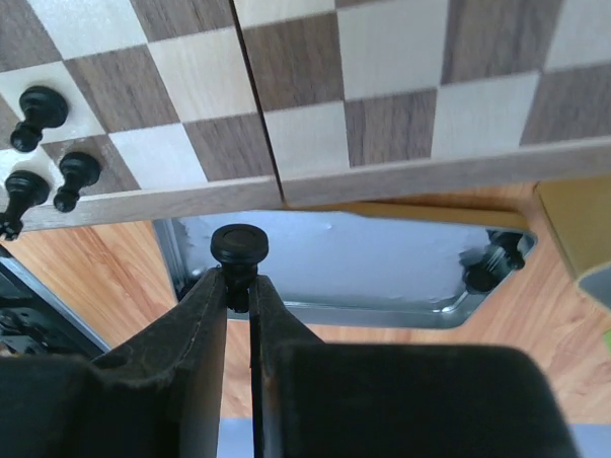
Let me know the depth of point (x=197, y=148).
roughly 16.1 cm

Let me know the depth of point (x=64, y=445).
roughly 3.2 cm

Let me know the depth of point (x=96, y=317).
roughly 33.3 cm

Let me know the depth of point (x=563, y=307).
roughly 31.2 cm

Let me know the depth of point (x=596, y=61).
roughly 13.9 cm

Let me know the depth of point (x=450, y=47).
roughly 13.3 cm

